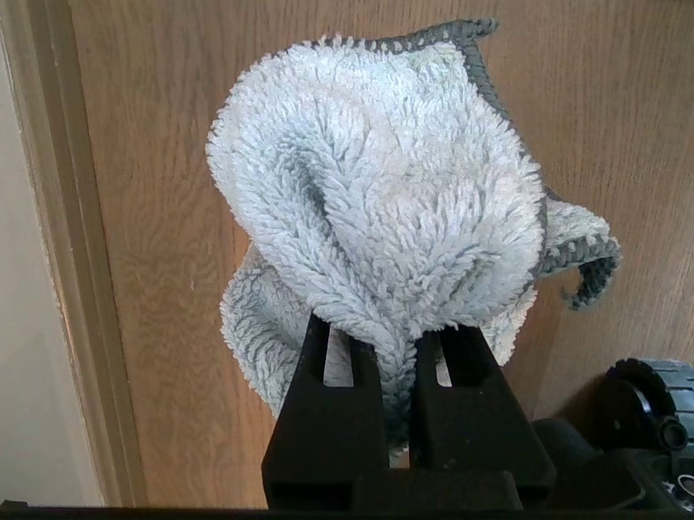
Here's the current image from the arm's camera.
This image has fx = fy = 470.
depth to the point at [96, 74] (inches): 17
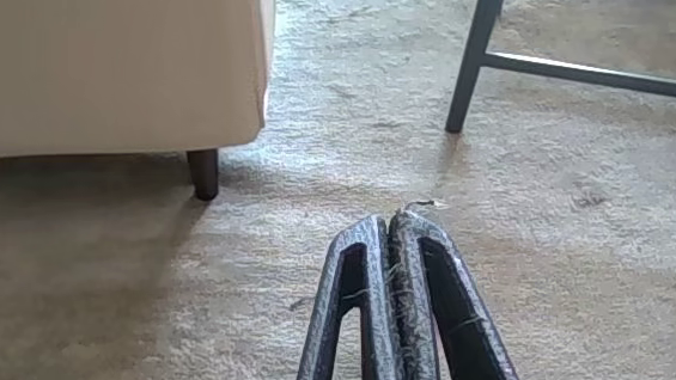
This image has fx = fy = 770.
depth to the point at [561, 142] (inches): 47
